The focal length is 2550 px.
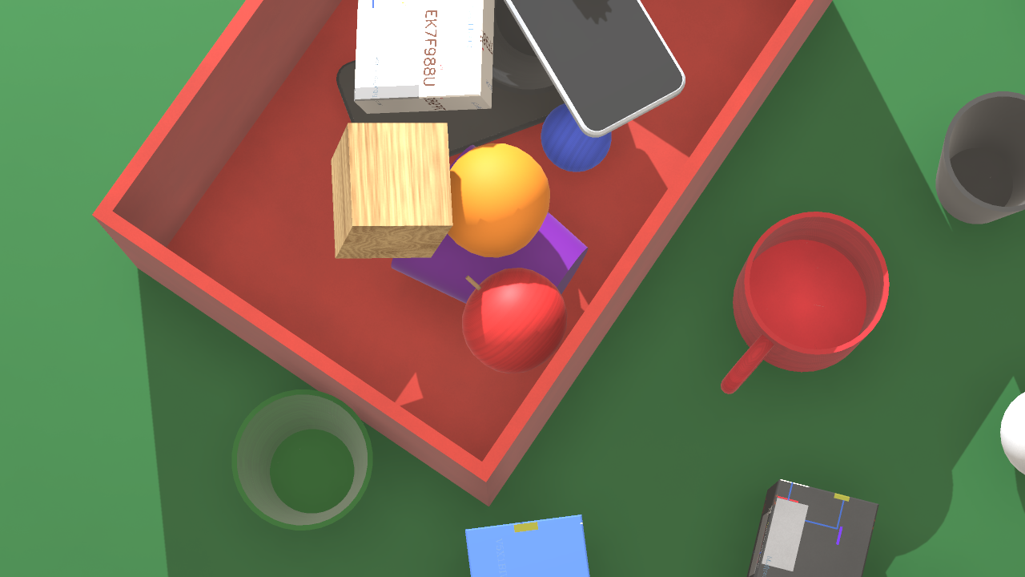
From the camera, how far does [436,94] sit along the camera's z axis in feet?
4.668

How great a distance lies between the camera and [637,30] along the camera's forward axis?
1460 mm

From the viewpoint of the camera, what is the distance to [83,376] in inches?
60.87

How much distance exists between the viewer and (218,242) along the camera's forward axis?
155.6 centimetres

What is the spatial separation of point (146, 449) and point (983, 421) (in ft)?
1.663

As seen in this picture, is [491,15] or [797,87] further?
[797,87]

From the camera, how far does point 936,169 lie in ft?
5.140

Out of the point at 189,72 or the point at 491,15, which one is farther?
the point at 189,72

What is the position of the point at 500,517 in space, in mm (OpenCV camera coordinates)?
(-7, 138, 1532)

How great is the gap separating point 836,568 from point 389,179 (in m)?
0.339

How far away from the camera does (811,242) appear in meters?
1.555

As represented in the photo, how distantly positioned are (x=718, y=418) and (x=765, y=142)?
174mm

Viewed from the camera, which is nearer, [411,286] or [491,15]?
[491,15]

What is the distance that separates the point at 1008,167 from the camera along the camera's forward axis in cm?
156.3

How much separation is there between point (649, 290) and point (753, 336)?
7.9 cm

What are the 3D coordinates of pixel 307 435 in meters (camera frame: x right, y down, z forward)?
(-0.123, 0.089, 1.536)

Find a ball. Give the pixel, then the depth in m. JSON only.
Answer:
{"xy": [571, 143], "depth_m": 1.525}

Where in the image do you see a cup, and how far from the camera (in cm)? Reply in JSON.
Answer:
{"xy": [984, 159], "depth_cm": 156.4}

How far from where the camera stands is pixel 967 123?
4.948 feet
